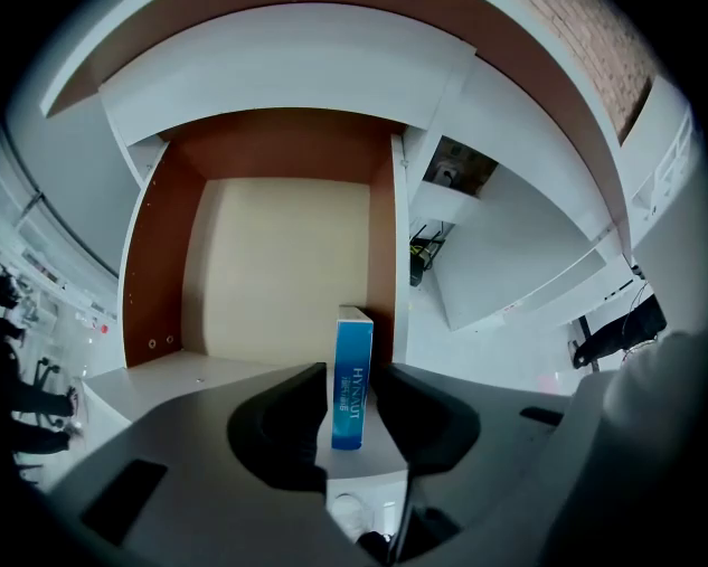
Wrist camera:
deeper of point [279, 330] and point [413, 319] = point [413, 319]
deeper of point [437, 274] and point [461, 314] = point [437, 274]
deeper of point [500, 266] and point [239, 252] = point [500, 266]
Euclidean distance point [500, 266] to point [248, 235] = 0.797 m
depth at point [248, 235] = 0.220 m
